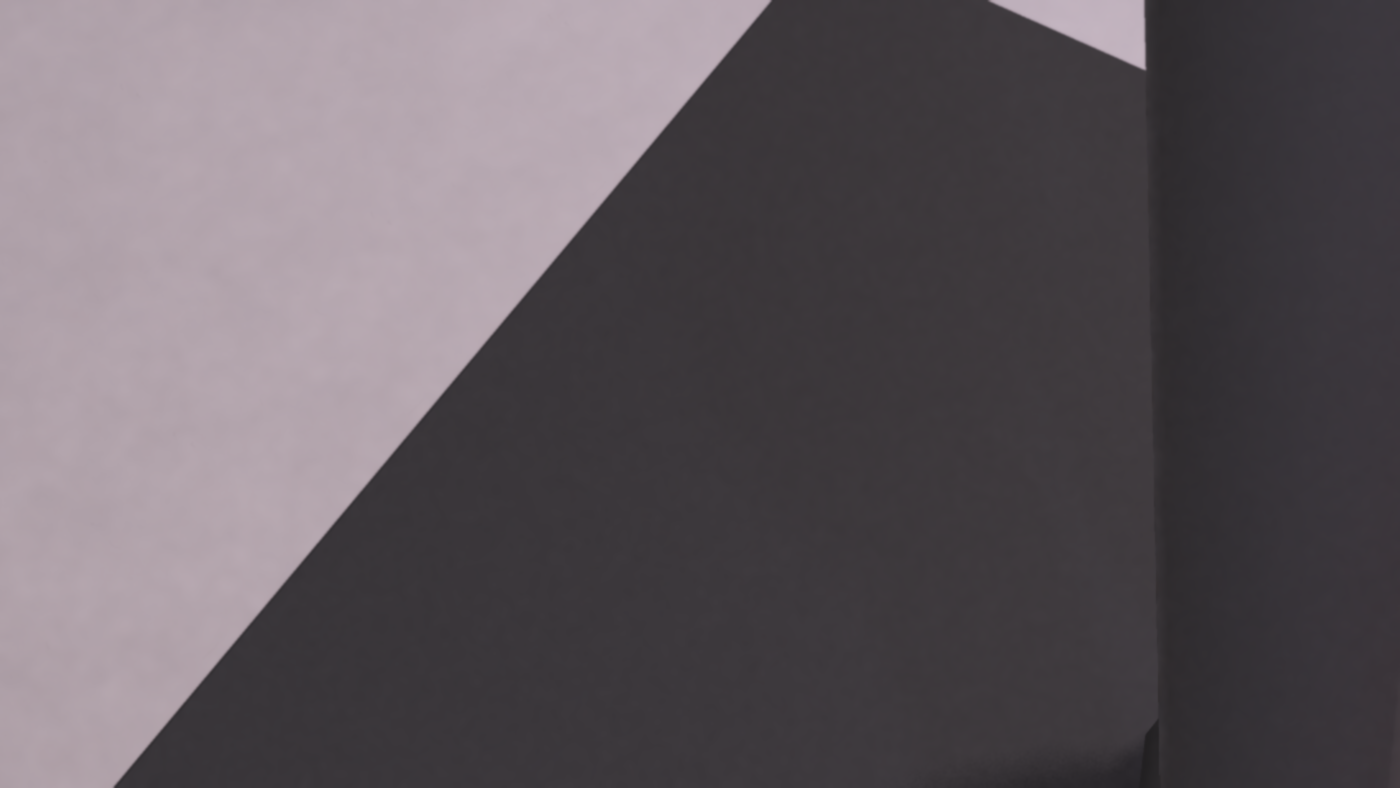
[request] Please determine whether the spot at [137, 289] is closer to the camera than the spot at [398, 471].
[reply] no
[request] Between the spot at [362, 286] and the spot at [1189, 149], which is further from where the shot was taken? Tell me briefly.
[reply] Farther: the spot at [362, 286]
[request] What's the depth of the spot at [1166, 96] in this frame? (Unit: centimetres) No need to be exact. Tell me briefly.
[reply] Around 43 centimeters.
